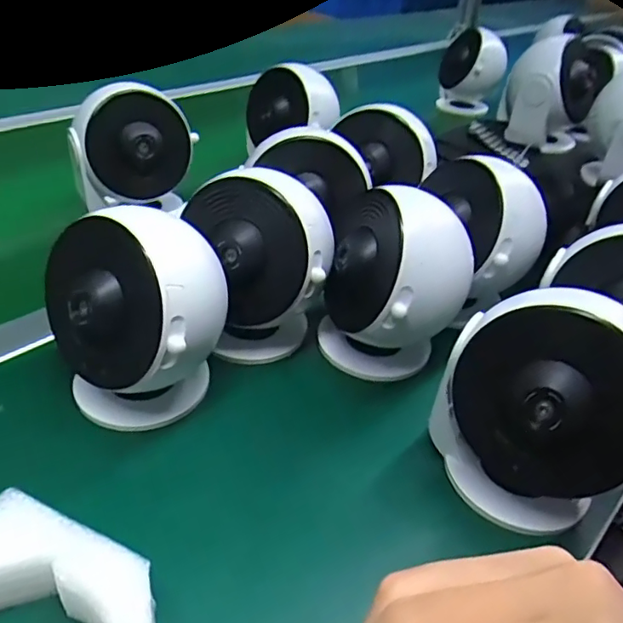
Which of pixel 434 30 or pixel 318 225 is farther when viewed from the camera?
pixel 434 30

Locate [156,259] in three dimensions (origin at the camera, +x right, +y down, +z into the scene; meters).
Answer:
(-0.082, -0.028, 0.298)

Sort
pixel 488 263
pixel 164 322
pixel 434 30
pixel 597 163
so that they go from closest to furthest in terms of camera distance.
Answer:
pixel 164 322 < pixel 488 263 < pixel 597 163 < pixel 434 30

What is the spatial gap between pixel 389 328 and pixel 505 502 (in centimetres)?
12.0

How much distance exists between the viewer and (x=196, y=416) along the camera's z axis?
0.365m

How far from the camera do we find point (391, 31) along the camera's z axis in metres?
1.631

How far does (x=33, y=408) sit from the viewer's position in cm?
35.6

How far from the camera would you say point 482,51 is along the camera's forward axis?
2.831ft

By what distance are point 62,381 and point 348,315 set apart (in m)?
0.190

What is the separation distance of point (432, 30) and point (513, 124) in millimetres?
993

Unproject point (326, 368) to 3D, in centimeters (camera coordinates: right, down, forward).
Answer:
(1.1, 4.1, 41.1)

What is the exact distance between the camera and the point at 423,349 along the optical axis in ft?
1.380

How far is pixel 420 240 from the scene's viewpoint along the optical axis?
39.0cm

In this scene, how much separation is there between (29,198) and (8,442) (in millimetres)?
483

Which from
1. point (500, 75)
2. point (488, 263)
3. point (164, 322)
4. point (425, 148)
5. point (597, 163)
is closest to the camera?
point (164, 322)

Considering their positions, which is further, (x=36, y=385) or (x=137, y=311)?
(x=36, y=385)

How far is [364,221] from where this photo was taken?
376 mm

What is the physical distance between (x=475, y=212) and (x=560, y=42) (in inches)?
13.98

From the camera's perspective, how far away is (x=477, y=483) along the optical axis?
329 mm

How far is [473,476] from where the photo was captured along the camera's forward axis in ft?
1.085

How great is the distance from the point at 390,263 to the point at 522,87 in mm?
439

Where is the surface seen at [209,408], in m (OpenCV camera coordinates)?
(-0.067, 0.063, 0.371)

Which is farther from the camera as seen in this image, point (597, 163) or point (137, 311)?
point (597, 163)
